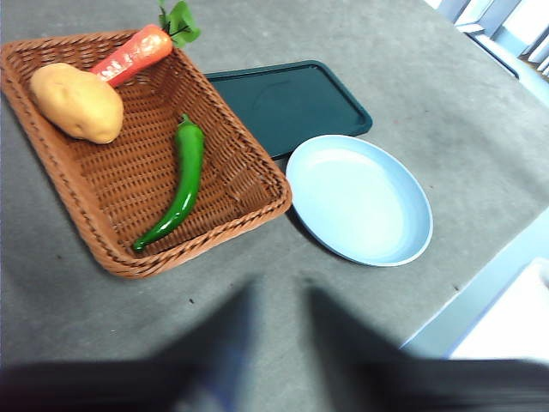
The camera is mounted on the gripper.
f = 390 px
Prompt: If this shot were printed on clear film and looked at from the front, would the potato at <77, 101> appear on the right or left of the pepper at <181, 176>? Format: JSON
Response: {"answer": "left"}

Prompt: If you sort the potato at <77, 101> and the pepper at <181, 176> by x ascending, which is at index 0, the potato at <77, 101> or the pepper at <181, 176>? Format: JSON
Response: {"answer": "the potato"}

